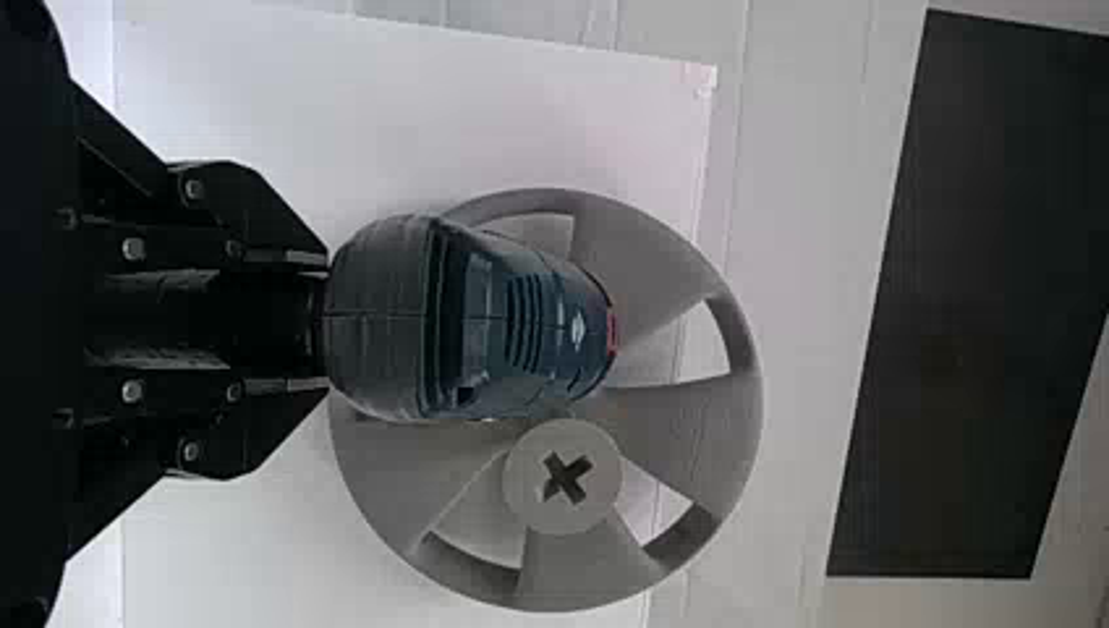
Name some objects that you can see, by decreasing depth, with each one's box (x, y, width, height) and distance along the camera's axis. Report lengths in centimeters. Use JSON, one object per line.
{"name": "black rectangular mat", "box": [829, 10, 280, 568], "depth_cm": 118.4}
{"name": "white board", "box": [115, 0, 599, 628], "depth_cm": 38.6}
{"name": "gray plastic wheel", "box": [330, 188, 431, 424], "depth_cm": 27.0}

